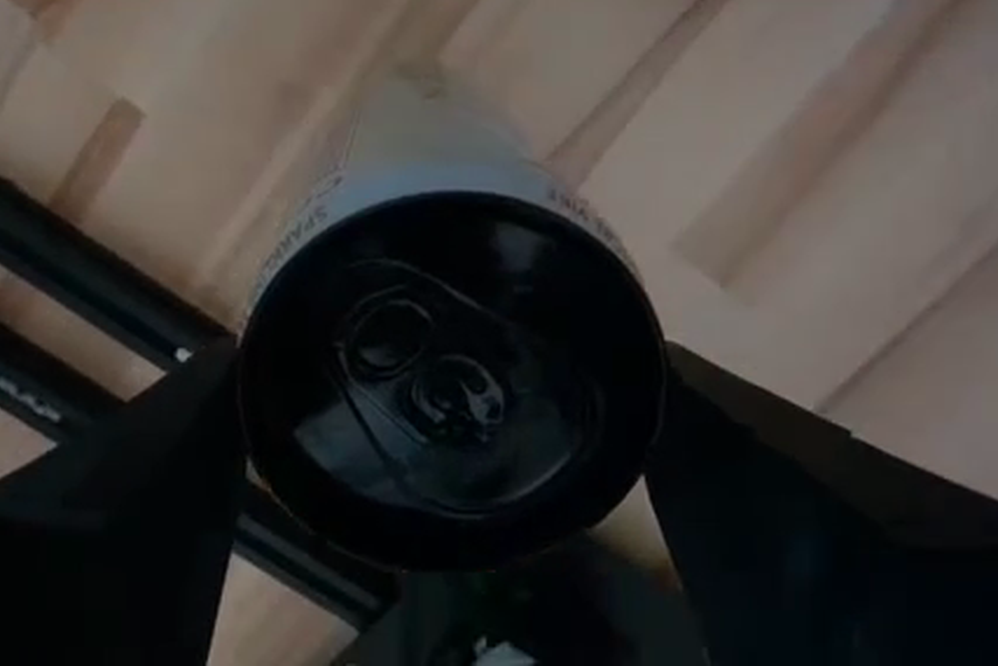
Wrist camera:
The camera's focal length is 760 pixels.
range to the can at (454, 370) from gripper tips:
20 mm.
